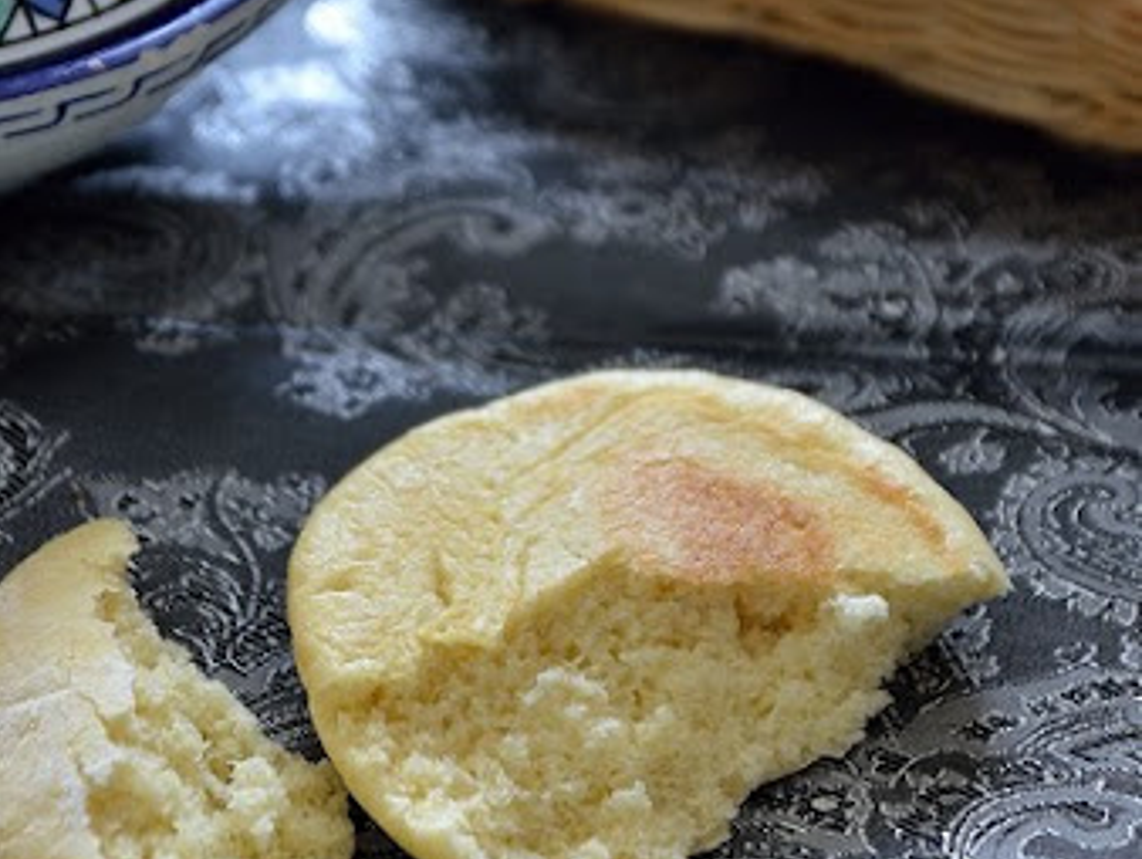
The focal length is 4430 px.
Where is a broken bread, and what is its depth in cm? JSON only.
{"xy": [613, 623], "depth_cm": 62.3}
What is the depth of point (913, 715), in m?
0.633
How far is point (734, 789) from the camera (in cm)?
61.6
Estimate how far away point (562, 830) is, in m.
0.605
